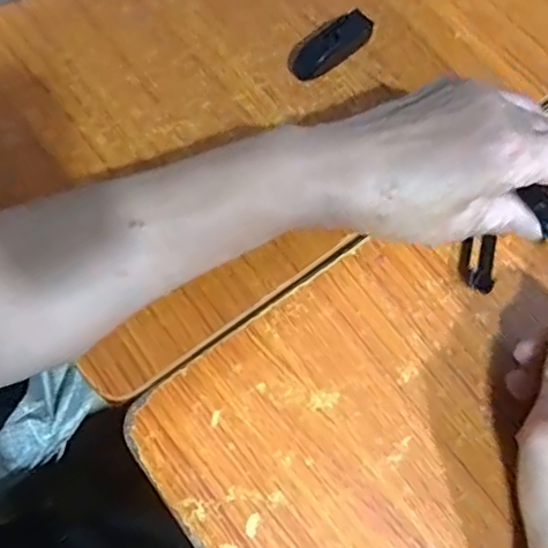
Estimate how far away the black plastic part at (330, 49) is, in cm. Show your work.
Edge pixels: (290, 73), (368, 16)
Actual size ≈ 5.9 cm
Size in the image = √((368 − 290)² + (73 − 16)²) = 97 px
Focal length ≈ 660 px
Distance = focal length × actual size ÷ size in the image = 660 × 5.9 ÷ 97 = 40.1 cm
